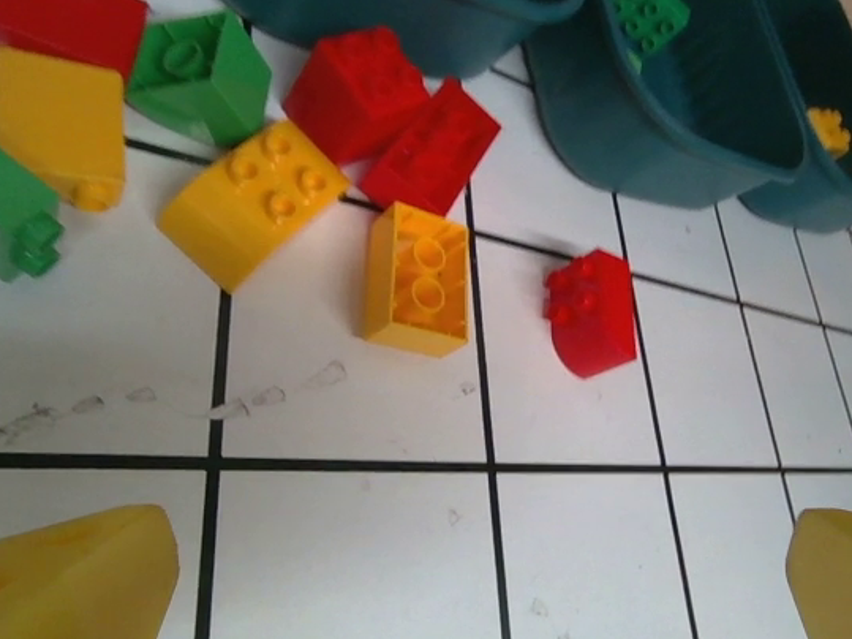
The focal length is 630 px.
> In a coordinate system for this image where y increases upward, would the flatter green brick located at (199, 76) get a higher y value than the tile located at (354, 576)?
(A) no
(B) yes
B
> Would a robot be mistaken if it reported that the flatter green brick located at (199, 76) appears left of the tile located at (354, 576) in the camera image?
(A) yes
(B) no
B
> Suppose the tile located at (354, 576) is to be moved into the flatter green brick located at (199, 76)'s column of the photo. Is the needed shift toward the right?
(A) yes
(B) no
B
